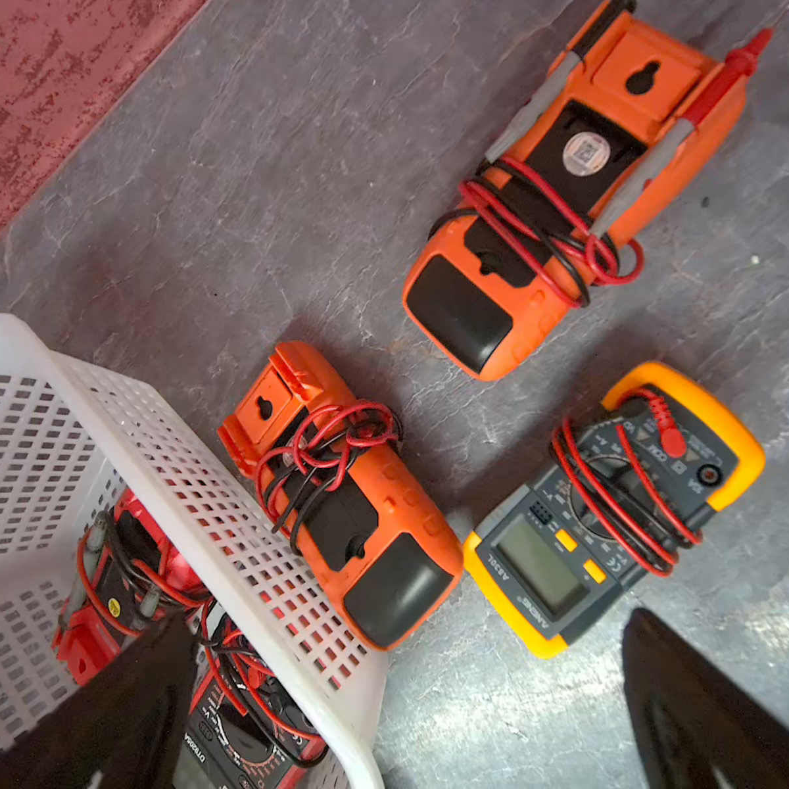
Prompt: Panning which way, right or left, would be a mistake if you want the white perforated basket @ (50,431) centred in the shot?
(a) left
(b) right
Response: (b)

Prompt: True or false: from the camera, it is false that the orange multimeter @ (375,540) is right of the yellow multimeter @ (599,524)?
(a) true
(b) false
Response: (a)

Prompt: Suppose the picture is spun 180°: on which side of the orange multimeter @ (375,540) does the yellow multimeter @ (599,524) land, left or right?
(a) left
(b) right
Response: (a)

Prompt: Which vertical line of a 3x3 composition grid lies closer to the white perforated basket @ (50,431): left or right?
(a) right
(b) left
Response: (b)

